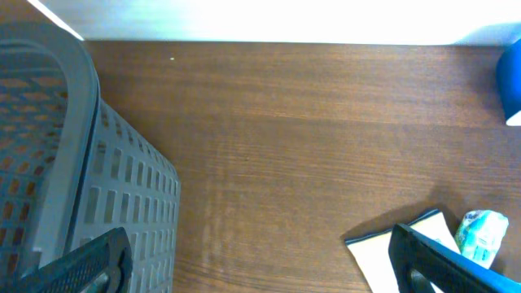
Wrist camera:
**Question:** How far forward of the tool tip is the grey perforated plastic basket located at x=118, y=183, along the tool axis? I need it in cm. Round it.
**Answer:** 13 centimeters.

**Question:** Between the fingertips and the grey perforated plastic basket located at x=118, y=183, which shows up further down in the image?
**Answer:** The fingertips.

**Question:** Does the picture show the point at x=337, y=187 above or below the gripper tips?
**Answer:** Above.

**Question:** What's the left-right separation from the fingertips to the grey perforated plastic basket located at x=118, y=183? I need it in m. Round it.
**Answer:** Left 0.13 meters.

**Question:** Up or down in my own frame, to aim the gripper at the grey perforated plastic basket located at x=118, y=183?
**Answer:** Down.

